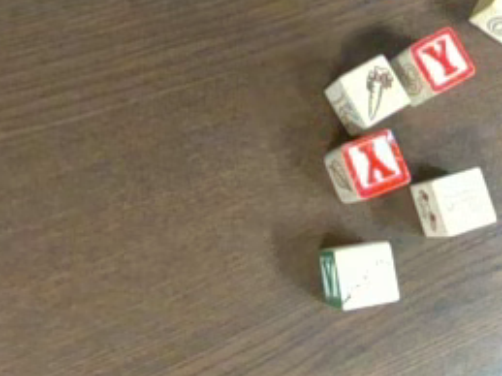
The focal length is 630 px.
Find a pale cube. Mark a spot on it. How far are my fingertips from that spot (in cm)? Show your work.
Where the fingertips would meet: pixel (245, 359), depth ≈ 9.5 cm
Pale cube: pixel (357, 264), depth ≈ 31.9 cm
Forward = object depth − fingertip depth = 31.9 − 9.5 = 22.4 cm
Right of the fingertips ≈ 5.5 cm
Down from the fingertips ≈ 3.1 cm
Total distance = √(forward² + right² + down²) = √(22.4² + 5.5² + 3.1²) = 23.3 cm
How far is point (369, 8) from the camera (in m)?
0.383
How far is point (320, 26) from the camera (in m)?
0.376
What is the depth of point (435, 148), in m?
0.372
